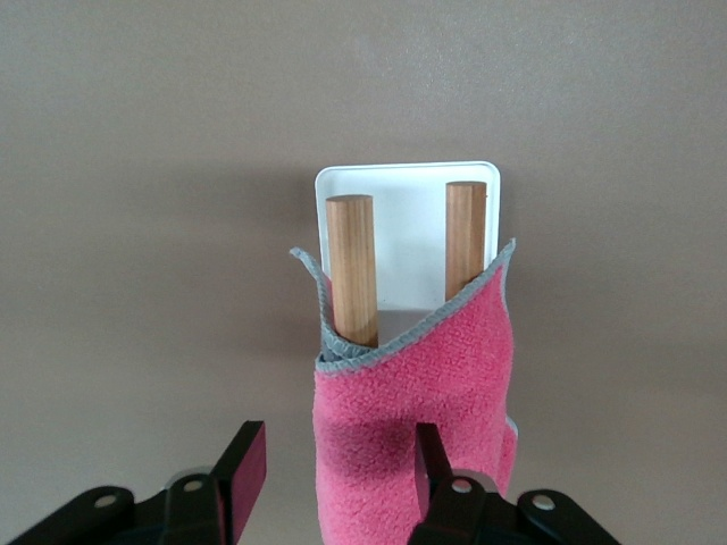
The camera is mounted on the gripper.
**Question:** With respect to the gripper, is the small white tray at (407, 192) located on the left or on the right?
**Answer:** Right, I think.

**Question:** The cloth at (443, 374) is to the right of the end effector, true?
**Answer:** Yes

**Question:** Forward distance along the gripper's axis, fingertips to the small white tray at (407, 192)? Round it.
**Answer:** Close to 4in.

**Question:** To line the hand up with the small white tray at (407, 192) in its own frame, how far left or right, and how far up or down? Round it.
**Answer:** It's 1in right and 4in up.

